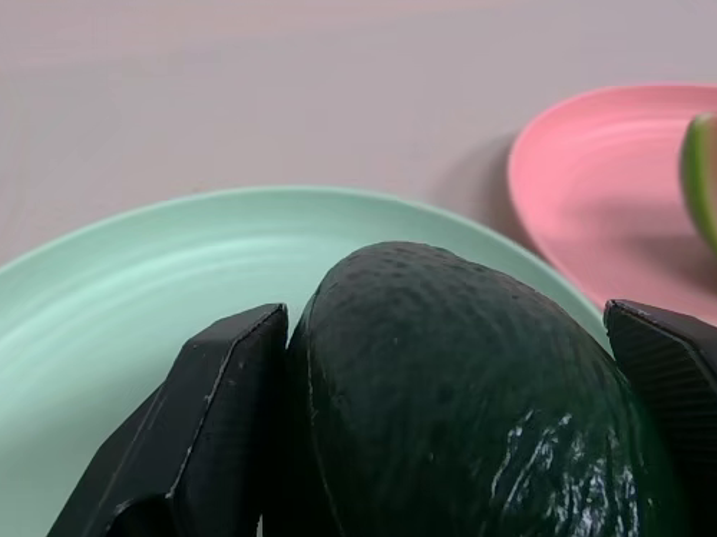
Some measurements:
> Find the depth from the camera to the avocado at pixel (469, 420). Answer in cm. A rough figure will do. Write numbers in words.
Six centimetres.
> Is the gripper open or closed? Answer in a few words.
Open, around an object
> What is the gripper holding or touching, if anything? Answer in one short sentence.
It has a dark green, bumpy-skinned object that looks like an avocado between its fingers.
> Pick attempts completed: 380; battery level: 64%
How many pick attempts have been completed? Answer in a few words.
380 pick attempts
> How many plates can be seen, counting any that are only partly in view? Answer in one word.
Two
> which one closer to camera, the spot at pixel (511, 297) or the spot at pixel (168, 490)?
The spot at pixel (168, 490).
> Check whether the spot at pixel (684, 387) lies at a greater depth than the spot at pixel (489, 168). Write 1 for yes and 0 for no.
0
